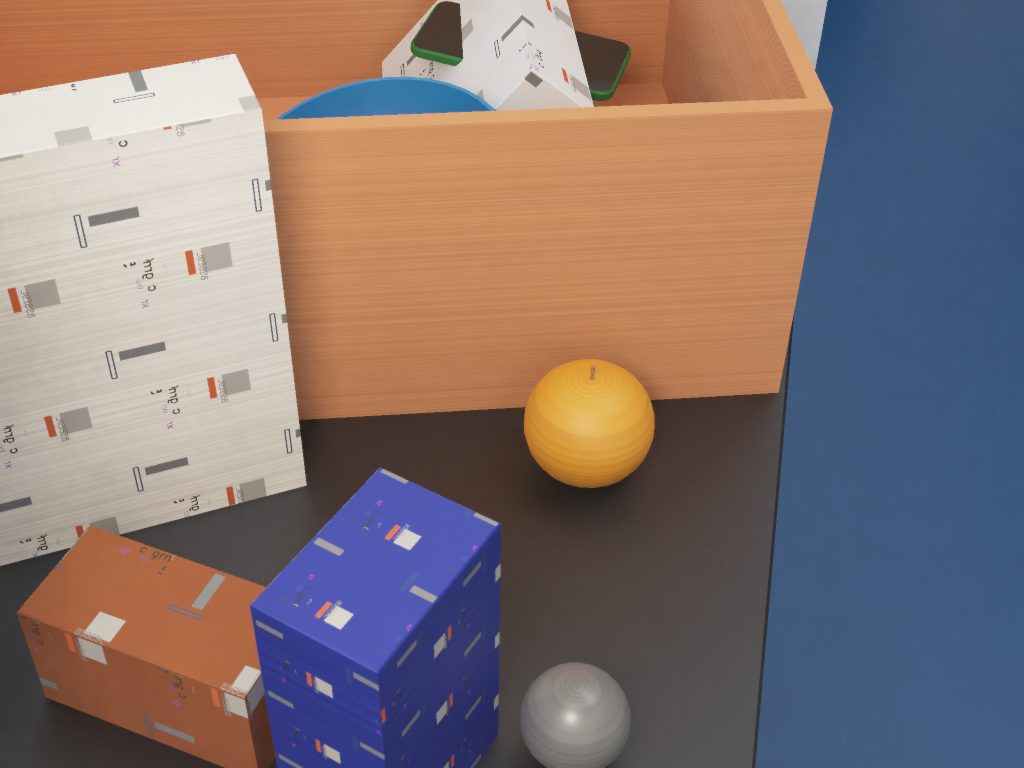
Between the ball at x=575, y=717 and the box at x=153, y=648, the distance is 8.3 inches.
Between the surface at x=224, y=719 and the surface at x=305, y=382, the distance is 10.3 inches.
Between the surface at x=254, y=8 and the surface at x=256, y=323, the distance is 18.0 inches.
